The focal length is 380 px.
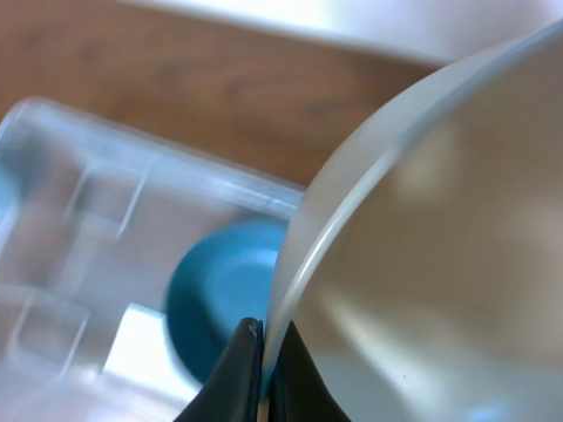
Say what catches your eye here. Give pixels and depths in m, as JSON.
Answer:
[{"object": "container", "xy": [45, 236], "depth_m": 0.448}, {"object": "white bowl", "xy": [477, 236], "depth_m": 0.146}, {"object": "blue bowls", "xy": [221, 287], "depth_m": 0.408}]

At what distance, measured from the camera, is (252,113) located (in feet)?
1.564

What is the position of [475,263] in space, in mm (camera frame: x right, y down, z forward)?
(74, 20, 148)

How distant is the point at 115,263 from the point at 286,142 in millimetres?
252

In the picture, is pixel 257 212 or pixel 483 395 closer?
pixel 483 395

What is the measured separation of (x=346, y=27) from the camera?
0.460m

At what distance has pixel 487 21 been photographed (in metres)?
0.380

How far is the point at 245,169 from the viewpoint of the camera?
0.464 meters

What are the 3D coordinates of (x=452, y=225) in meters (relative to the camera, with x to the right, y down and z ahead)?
(0.062, 0.005, 0.143)

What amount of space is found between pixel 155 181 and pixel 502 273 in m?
0.396

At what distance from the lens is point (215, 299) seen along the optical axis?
1.333 feet

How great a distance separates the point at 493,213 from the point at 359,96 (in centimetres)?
36.8

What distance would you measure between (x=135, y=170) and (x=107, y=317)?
177 millimetres

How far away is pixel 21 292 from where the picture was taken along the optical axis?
435 mm

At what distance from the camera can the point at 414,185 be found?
131 millimetres

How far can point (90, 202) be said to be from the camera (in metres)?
0.455

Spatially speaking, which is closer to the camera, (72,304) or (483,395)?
(483,395)

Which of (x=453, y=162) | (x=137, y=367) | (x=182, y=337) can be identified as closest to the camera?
(x=453, y=162)
